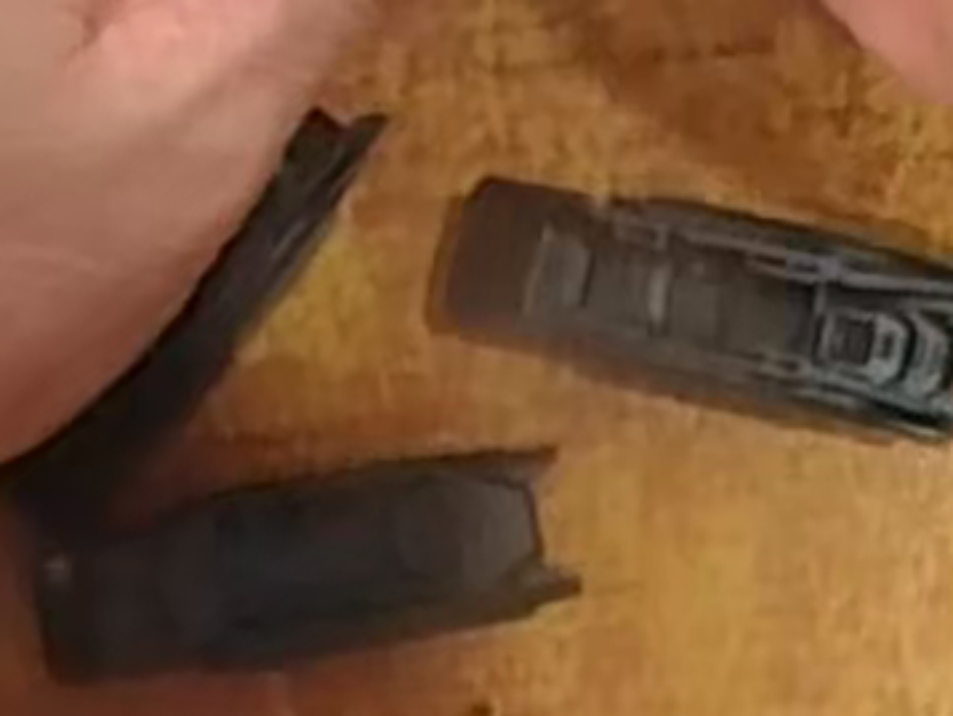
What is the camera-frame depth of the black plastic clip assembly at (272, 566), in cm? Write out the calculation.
Opposite edges: (35, 614), (543, 528)
Actual size across the line of sight ≈ 6.5 cm
Apparent size = √((543 − 35)² + (614 − 528)²) = 515 px
Focal length ≈ 2110 px
Distance from the camera = focal length × actual size / apparent size = 2110 × 6.5 / 515 = 26.6 cm
